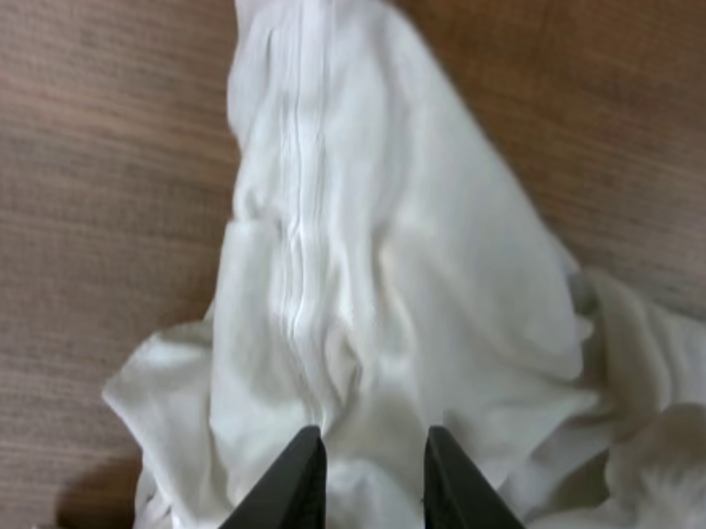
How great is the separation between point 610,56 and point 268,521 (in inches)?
5.74

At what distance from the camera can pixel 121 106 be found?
5.33 inches

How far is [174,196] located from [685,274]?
0.511 feet

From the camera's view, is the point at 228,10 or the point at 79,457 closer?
the point at 228,10

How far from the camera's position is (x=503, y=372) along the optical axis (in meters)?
0.129

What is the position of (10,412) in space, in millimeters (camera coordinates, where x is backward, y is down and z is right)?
(-150, 42, -96)

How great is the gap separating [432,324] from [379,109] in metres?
0.055

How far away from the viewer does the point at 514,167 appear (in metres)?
0.147

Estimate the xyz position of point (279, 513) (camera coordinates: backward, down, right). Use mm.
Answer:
(-64, 30, -9)

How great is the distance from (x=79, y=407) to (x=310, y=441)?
98mm

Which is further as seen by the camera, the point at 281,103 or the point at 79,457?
the point at 79,457

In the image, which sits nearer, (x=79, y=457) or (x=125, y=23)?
(x=125, y=23)

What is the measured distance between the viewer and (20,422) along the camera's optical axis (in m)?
0.151

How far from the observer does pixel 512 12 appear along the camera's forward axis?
0.138 meters

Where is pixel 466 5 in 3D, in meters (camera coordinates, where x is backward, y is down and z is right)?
(-0.137, -0.069, 0.030)

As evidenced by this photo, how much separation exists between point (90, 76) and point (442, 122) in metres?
0.089

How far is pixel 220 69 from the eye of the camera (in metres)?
0.135

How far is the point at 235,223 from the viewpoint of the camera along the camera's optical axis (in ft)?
0.446

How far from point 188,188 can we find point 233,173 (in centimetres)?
1.2

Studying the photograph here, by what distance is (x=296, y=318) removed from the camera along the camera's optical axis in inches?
5.22

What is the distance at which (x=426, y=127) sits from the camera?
0.131 metres
